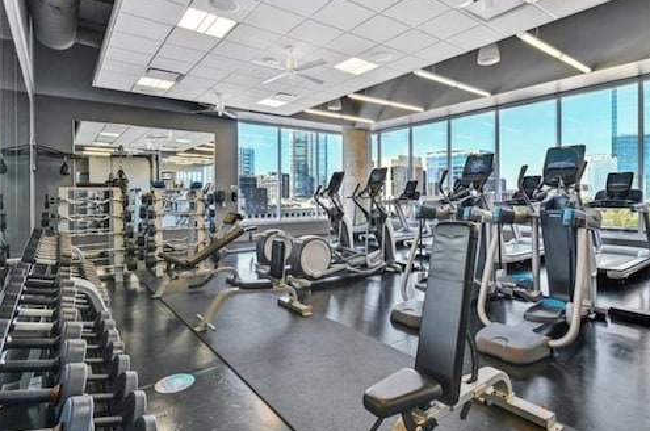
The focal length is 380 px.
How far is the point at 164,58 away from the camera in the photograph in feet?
18.1

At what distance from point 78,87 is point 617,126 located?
382 inches

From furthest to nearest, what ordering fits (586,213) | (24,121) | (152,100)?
(152,100)
(24,121)
(586,213)

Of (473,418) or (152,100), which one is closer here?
(473,418)

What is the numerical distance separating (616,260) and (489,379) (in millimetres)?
4940

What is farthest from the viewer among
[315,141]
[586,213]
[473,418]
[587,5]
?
[315,141]

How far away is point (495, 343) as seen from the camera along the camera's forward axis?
295 centimetres

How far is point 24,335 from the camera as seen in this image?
73.7 inches

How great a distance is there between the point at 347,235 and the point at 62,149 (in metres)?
5.32

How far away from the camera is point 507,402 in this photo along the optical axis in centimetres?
219

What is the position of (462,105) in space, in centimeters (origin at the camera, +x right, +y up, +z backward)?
(308, 245, -829)

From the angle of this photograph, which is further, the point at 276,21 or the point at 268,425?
the point at 276,21

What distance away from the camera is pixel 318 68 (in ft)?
19.7

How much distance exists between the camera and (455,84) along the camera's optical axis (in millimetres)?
7314

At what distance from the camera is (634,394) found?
7.84 ft

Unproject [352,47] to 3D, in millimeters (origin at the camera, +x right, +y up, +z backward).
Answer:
(381, 2277, -5105)

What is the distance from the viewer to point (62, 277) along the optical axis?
2.05 metres

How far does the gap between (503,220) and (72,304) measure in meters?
3.28

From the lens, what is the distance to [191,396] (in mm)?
2549

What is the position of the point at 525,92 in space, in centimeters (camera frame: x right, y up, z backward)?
(391, 239, -717)

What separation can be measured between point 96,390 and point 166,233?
6.87 meters

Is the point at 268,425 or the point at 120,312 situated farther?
the point at 120,312

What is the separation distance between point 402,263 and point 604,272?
2.93 metres
